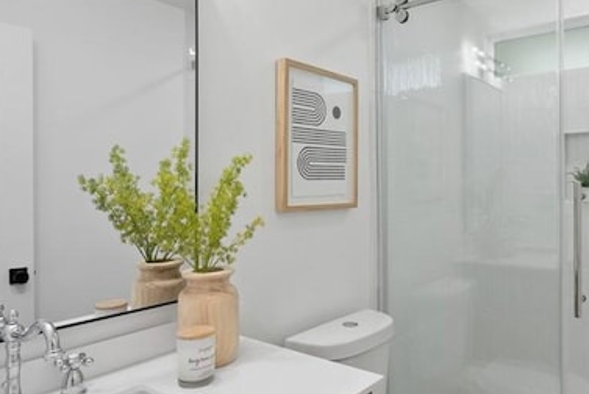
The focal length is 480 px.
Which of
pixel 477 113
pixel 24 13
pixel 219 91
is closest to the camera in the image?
pixel 24 13

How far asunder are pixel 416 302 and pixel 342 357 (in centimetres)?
60

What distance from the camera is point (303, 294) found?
1824 millimetres

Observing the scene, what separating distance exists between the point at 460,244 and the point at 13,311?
1.53 m

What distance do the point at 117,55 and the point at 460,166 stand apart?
1314 millimetres

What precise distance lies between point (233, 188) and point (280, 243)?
53 centimetres

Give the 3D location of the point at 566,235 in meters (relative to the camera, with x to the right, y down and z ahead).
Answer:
(0.99, 0.14, 1.61)

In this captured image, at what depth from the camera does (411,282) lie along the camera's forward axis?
212 cm

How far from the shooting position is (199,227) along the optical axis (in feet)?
4.17

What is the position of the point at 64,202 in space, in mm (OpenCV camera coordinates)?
(-526, 10, 1227)

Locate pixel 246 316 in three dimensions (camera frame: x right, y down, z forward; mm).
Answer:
(-147, 389, 1629)

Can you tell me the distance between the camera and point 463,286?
1.97 metres

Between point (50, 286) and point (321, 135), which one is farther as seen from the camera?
point (321, 135)

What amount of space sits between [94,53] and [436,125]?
1325mm

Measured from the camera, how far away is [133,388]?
117cm

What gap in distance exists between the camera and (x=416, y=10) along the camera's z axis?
203 centimetres

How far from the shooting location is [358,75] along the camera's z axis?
2077mm

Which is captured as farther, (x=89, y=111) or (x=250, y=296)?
(x=250, y=296)

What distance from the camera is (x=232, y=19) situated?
1578 mm

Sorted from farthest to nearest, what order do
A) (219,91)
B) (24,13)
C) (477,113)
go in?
(477,113) > (219,91) > (24,13)

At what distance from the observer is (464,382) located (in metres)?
1.94

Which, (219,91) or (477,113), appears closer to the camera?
(219,91)

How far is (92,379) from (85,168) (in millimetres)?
504
